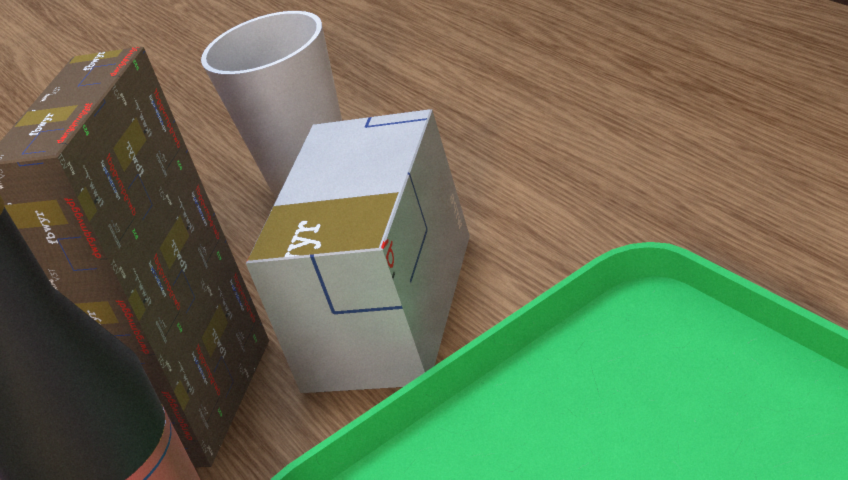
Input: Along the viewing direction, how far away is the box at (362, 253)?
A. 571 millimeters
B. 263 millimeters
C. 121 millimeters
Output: A. 571 millimeters
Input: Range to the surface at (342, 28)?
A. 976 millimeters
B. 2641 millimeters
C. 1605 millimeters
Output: A. 976 millimeters
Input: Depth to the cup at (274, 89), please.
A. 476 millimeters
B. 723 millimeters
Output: B. 723 millimeters
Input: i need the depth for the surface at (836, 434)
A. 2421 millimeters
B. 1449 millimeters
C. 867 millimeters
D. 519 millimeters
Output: D. 519 millimeters
